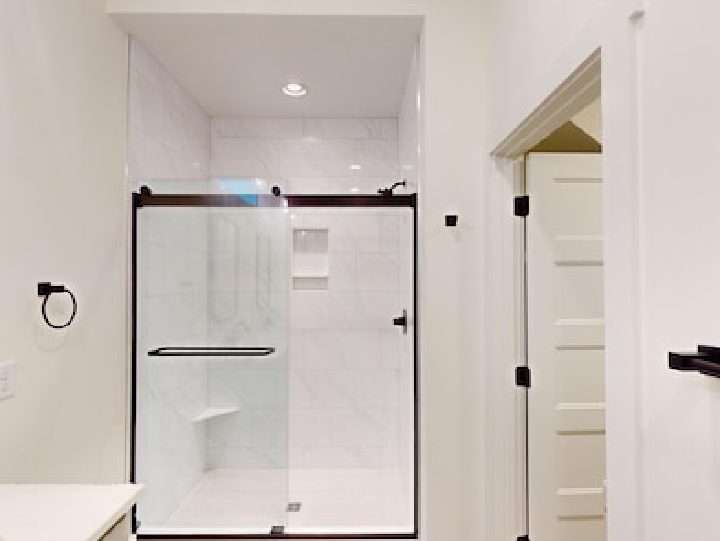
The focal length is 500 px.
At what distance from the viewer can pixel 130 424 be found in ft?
8.17

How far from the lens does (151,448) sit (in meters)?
2.63

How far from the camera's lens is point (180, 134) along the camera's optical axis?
323cm

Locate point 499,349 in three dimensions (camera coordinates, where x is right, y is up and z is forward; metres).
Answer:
(0.59, -0.33, 2.13)

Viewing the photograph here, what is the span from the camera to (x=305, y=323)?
375cm

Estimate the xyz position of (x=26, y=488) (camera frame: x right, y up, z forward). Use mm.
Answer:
(-893, -583, 1339)

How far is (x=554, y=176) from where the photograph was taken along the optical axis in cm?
213

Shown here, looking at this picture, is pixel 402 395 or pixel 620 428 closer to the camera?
pixel 620 428

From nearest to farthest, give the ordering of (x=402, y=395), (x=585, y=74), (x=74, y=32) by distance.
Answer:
(x=585, y=74) → (x=74, y=32) → (x=402, y=395)

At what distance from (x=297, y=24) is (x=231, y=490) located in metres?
2.51

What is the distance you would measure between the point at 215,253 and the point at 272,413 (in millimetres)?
1002

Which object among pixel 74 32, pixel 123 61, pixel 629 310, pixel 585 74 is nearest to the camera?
pixel 629 310

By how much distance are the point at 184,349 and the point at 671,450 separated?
2.43 metres

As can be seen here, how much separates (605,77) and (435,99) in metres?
1.18

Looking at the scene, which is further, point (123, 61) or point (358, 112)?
point (358, 112)

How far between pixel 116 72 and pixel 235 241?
1.02 metres

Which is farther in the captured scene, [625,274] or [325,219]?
[325,219]

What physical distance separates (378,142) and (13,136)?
2.59 m

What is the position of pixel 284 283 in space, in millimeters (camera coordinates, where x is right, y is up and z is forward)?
(-440, -75, 2922)

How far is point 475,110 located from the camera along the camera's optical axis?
88.6 inches

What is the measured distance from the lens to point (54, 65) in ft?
6.18

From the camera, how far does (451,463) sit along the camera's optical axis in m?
2.20

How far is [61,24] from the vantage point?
1932mm
